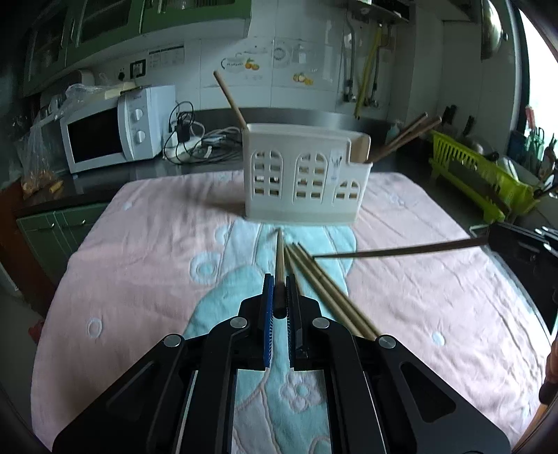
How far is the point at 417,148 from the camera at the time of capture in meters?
0.823

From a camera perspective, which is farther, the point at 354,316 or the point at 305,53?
the point at 305,53

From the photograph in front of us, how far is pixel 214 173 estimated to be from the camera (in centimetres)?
48.7

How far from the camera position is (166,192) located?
397 mm

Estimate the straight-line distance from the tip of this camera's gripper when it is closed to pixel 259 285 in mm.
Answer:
117

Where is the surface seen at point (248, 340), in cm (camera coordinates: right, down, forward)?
(-1.2, 4.4, 7.3)

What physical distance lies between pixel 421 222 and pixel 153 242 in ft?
1.587

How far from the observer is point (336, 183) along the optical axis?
30.3cm

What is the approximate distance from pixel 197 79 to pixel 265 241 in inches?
34.45

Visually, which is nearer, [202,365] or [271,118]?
[202,365]

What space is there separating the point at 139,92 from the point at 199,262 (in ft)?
1.917

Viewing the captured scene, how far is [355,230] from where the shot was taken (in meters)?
0.337

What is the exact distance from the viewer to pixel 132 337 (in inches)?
6.33

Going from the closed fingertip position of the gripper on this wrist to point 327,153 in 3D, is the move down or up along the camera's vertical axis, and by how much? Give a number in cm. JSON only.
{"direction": "up", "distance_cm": 13.1}

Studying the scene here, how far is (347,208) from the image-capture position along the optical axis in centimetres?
33.3

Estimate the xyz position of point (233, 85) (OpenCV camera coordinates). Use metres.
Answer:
(-0.215, -0.626, 0.801)

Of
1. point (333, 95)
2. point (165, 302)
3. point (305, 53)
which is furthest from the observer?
point (333, 95)

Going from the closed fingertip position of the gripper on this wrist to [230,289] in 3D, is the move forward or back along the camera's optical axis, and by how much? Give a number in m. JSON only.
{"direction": "forward", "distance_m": 0.101}

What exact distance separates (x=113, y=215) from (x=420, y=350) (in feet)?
1.726

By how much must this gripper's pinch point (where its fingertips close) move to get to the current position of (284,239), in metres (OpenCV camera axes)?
(0.005, -0.015, 0.177)

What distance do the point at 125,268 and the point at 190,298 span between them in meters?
0.114

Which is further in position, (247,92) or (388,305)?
(247,92)

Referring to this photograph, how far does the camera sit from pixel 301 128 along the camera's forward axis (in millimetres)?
309

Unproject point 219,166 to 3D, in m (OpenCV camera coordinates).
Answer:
(-0.171, -0.162, 0.563)

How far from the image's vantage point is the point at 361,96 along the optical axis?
0.896 meters

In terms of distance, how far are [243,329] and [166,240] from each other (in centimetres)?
26.3

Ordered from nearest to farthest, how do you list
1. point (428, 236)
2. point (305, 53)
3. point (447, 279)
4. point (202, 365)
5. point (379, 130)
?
point (202, 365), point (447, 279), point (428, 236), point (305, 53), point (379, 130)
